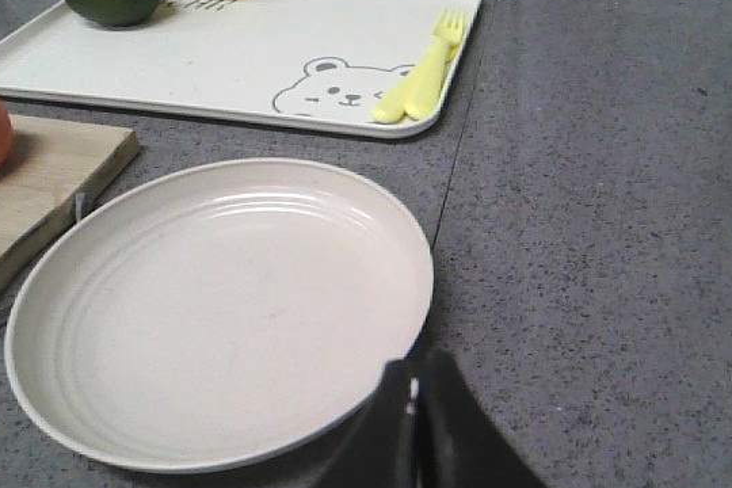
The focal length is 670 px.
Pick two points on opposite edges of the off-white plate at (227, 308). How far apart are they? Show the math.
Actual size: about 19.1 cm
Opposite edges: (11, 385), (428, 246)
Size in pixels = sqrt((428 - 11)^2 + (385 - 246)^2) = 440 px
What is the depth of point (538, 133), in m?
0.46
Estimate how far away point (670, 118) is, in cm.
47.1
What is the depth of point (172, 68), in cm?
53.7
